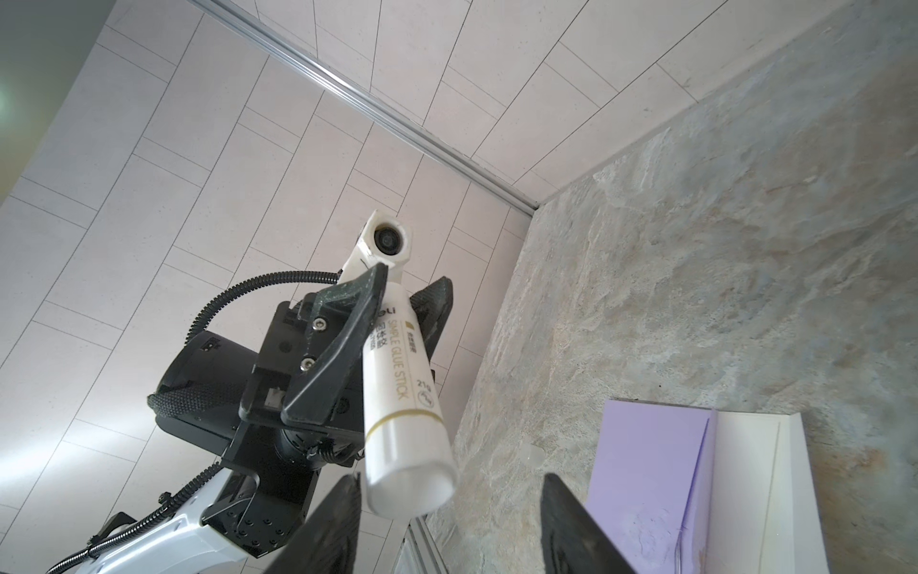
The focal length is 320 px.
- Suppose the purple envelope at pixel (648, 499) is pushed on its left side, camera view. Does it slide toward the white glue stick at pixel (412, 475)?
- no
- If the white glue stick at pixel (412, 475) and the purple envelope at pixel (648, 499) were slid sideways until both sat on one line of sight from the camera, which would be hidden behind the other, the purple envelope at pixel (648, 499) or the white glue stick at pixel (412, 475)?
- the purple envelope
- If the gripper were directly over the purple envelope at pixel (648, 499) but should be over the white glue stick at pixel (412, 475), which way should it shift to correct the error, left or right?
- left
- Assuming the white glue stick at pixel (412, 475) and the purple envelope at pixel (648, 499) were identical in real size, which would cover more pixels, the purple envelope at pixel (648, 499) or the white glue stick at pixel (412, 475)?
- the white glue stick
